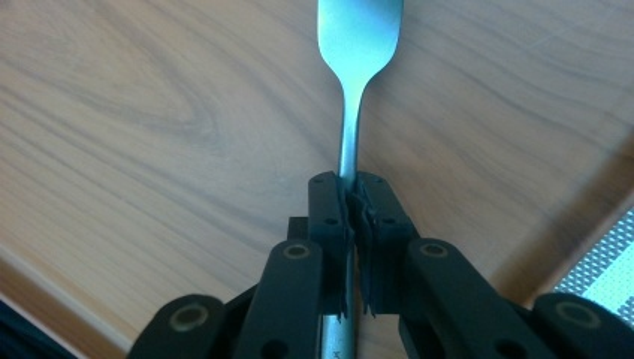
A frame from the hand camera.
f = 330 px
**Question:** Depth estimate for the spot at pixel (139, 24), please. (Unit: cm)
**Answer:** 12.5 cm

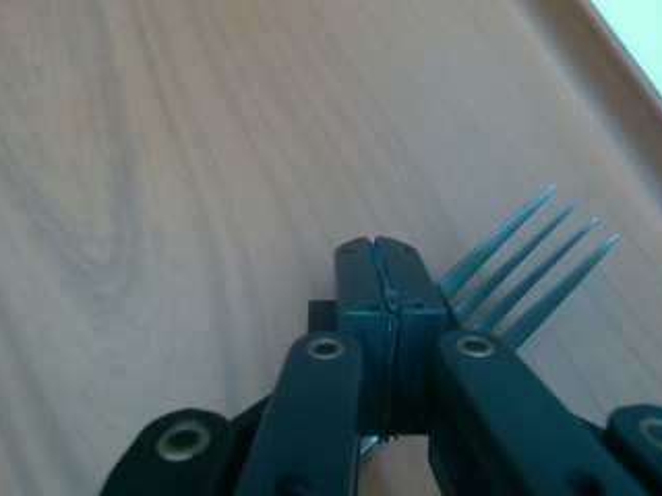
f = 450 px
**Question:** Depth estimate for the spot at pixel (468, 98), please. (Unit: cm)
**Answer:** 13.1 cm

